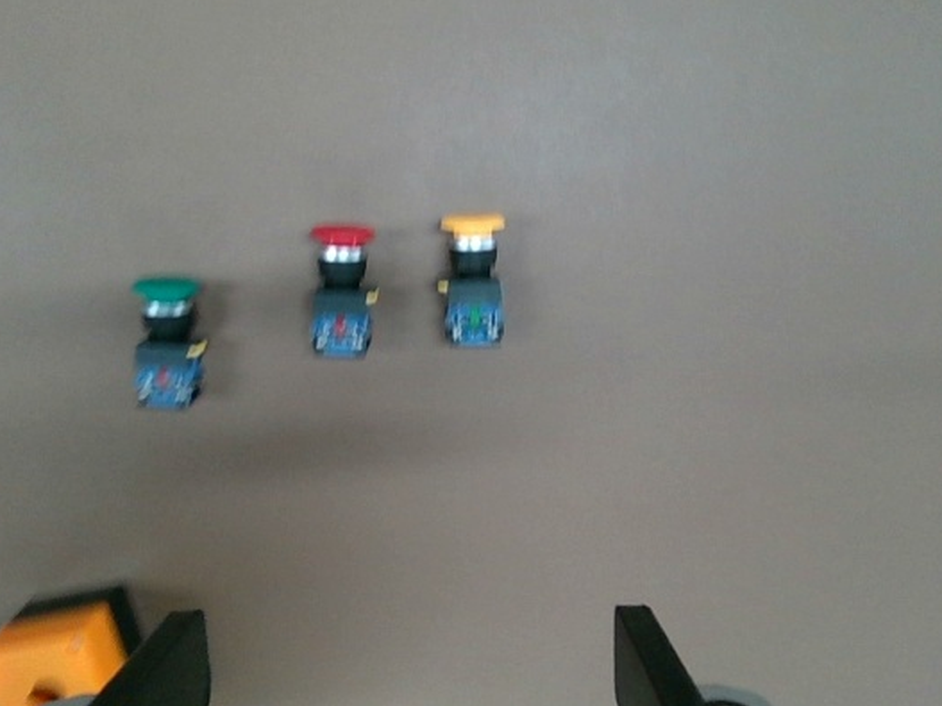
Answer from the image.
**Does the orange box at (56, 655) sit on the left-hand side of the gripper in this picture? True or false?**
true

